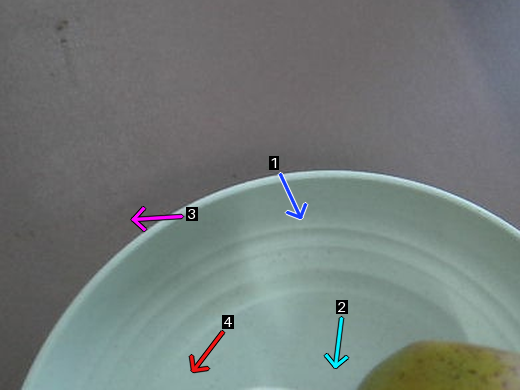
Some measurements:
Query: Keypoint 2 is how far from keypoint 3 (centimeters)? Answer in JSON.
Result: {"answer_cm": 9}
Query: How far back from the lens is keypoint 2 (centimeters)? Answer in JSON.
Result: {"answer_cm": 23}
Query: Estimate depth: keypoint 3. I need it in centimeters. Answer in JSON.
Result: {"answer_cm": 23}
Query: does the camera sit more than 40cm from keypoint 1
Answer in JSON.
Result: {"answer": false}
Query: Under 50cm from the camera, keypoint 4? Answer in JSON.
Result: {"answer": true}
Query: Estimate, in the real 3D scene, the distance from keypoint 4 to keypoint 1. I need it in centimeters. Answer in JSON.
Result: {"answer_cm": 7}
